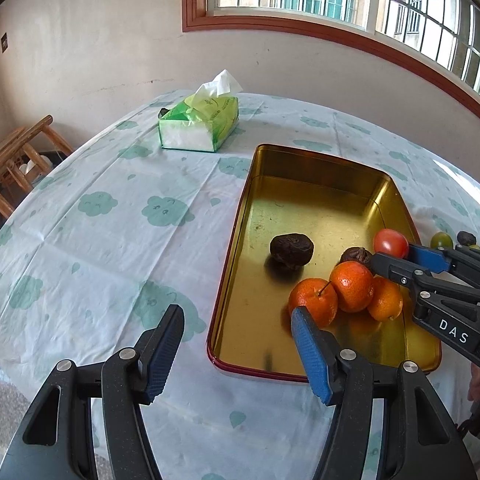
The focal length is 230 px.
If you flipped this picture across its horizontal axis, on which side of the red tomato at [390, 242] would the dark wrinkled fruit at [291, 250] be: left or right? left
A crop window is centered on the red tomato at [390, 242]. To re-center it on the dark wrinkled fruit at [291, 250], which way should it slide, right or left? left
